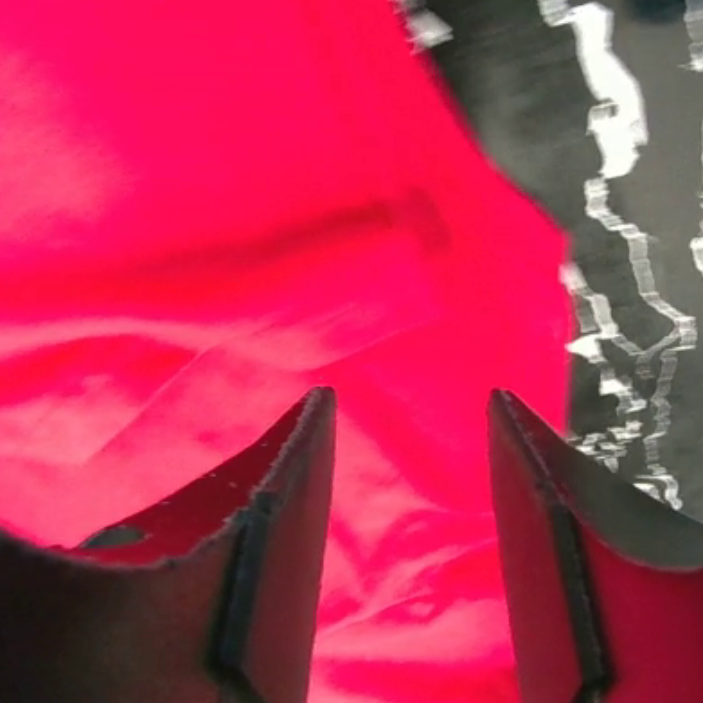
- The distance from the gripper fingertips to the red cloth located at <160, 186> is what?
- 112 mm
